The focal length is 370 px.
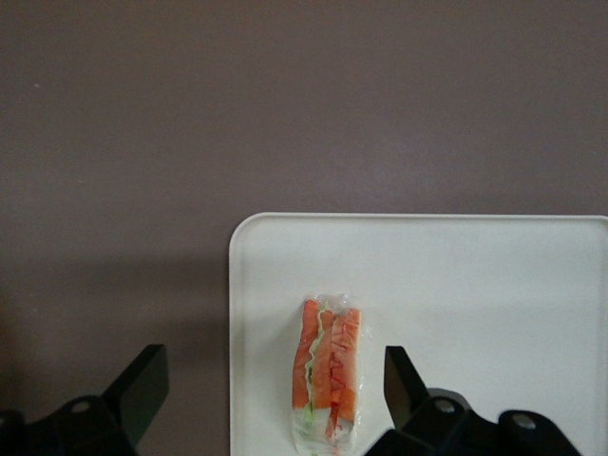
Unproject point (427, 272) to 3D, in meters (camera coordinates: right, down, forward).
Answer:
(0.113, 0.037, 0.346)

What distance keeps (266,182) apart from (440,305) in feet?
0.654

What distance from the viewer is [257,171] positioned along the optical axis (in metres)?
0.334

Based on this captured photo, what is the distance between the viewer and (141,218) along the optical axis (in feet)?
1.079

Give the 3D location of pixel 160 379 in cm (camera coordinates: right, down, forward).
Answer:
(-5.7, 5.7, 14.3)

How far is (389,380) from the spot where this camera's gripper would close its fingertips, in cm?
5.1

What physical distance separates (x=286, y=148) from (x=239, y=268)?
116mm

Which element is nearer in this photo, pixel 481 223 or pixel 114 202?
pixel 114 202

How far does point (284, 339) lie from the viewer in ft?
1.111

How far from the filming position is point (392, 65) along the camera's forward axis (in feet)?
1.109

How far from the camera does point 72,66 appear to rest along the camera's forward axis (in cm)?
32.0

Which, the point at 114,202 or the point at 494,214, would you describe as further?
the point at 494,214

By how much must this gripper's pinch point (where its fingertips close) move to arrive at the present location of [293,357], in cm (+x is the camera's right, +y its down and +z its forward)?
(0.0, 6.3, 17.6)

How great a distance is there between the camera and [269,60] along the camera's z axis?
1.085ft

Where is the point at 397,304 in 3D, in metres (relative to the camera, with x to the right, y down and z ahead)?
(0.085, 0.067, 0.345)

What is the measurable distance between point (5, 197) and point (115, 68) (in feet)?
0.485

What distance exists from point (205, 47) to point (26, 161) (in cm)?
18.6

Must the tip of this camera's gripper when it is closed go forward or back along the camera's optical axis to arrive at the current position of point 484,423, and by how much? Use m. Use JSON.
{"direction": "back", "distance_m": 0.059}

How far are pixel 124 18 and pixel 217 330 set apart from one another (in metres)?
0.288

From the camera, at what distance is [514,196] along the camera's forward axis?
0.350 meters

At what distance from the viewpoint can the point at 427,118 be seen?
0.342 m

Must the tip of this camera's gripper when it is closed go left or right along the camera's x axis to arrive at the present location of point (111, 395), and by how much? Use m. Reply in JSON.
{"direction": "left", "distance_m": 0.048}

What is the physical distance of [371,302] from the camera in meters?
0.343

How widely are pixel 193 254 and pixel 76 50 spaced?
0.669 feet
